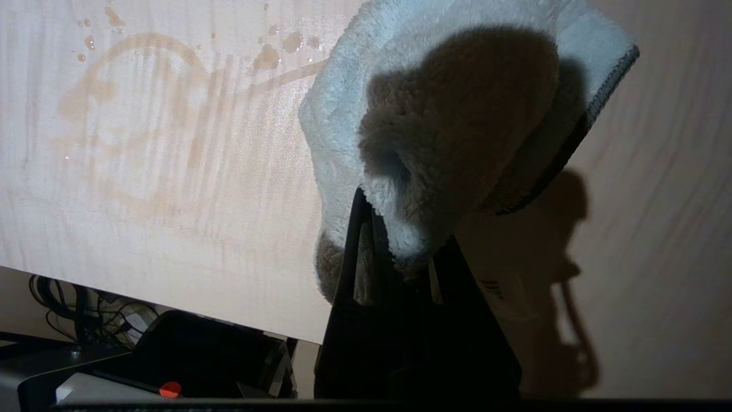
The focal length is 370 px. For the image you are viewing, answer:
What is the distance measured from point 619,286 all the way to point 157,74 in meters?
0.359

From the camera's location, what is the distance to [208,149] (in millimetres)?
268

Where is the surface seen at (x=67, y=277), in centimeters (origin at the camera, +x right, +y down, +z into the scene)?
(-25.8, 6.0, 31.3)

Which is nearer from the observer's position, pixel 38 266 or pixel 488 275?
pixel 488 275

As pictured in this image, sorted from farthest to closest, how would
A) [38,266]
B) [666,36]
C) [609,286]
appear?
[38,266], [609,286], [666,36]

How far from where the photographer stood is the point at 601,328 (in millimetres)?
266

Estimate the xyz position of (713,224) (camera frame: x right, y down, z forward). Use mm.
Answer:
(228, 11, 239)

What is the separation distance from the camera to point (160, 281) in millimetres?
301

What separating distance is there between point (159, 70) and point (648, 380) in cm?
42.3

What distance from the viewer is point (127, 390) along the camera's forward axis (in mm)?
381

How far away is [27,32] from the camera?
261 mm

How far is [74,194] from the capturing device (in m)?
0.291

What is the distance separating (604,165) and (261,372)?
0.431 m

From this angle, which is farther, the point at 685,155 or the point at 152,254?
the point at 152,254

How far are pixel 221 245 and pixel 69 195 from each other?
0.131 meters

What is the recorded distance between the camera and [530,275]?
261 mm

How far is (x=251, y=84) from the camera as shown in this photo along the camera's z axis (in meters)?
0.252
